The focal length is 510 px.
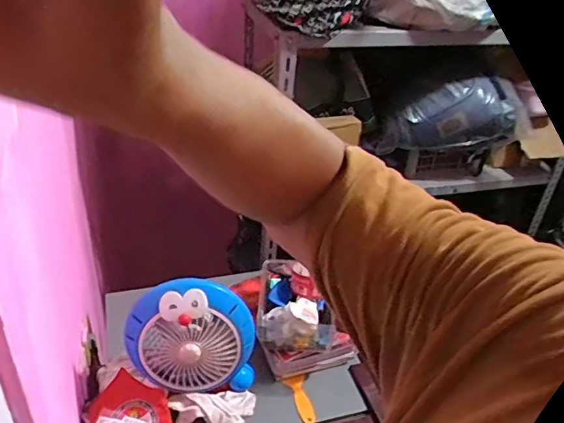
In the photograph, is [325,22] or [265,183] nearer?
[265,183]

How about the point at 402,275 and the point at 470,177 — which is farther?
the point at 470,177

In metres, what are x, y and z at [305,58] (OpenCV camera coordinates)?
(0.060, -0.397, 1.321)

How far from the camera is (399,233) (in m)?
0.335

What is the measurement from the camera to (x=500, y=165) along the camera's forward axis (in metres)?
1.732

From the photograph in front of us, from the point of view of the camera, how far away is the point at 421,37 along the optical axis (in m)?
1.302

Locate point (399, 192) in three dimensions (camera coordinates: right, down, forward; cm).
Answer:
(8.3, -1.3, 36.1)

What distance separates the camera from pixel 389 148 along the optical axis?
5.269ft

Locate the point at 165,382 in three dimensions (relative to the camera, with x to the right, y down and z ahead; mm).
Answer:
(-224, 330, 981)

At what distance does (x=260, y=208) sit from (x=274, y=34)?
0.983 metres

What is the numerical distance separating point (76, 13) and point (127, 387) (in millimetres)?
985

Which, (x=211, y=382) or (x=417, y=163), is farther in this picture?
(x=417, y=163)

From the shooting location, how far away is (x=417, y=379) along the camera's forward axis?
31.1cm

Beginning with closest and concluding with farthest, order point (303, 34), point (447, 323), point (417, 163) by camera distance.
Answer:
point (447, 323), point (303, 34), point (417, 163)

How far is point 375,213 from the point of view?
347mm

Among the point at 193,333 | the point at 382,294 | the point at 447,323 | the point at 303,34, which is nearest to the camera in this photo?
the point at 447,323

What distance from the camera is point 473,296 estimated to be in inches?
11.73

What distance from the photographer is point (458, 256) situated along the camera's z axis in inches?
12.35

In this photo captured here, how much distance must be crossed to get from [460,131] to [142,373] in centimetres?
113.0

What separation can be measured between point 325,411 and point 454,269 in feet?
2.641

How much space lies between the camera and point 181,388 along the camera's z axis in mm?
985

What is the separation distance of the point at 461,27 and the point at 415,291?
1194 millimetres

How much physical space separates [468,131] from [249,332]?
38.50 inches
